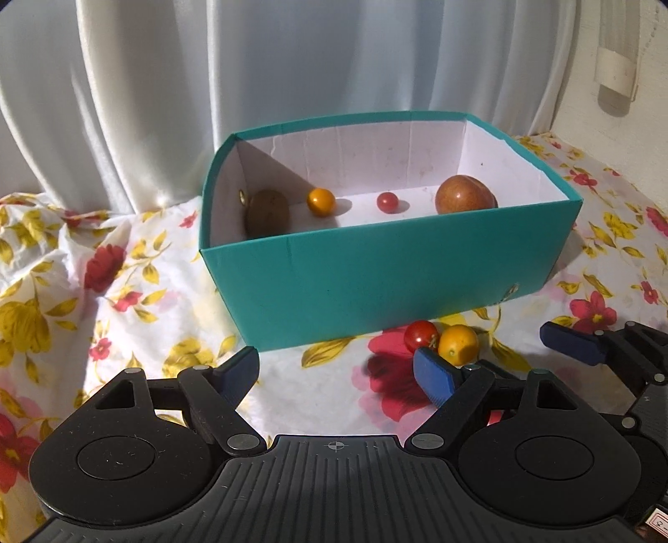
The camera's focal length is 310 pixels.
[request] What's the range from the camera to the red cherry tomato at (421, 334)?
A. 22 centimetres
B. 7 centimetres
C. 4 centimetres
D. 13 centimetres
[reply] A
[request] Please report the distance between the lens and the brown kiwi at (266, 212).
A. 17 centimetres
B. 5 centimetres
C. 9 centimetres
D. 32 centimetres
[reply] D
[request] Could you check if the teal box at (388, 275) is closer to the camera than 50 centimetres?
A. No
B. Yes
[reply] B
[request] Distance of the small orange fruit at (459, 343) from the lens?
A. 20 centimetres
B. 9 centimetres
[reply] A
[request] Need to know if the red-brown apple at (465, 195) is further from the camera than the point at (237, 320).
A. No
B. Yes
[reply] B
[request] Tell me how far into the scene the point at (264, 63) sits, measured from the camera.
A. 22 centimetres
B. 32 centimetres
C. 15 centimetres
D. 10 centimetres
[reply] B
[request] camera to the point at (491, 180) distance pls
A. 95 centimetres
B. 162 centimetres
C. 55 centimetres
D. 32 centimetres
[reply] D
